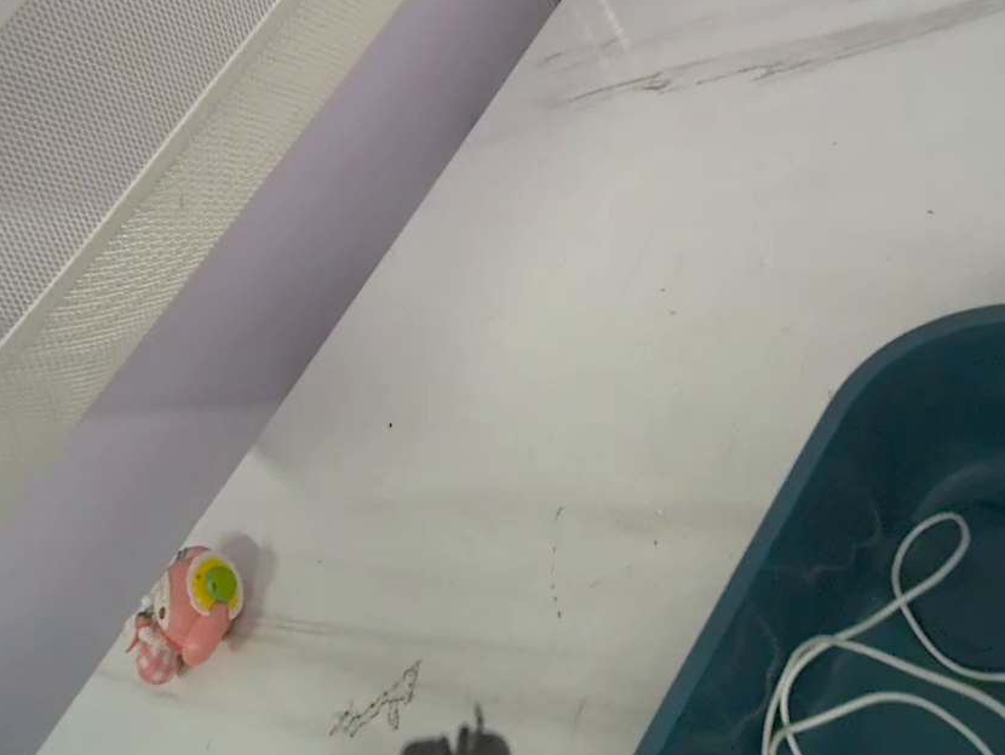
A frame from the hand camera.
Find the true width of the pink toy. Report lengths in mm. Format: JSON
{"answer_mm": 41}
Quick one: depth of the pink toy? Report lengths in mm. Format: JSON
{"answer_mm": 380}
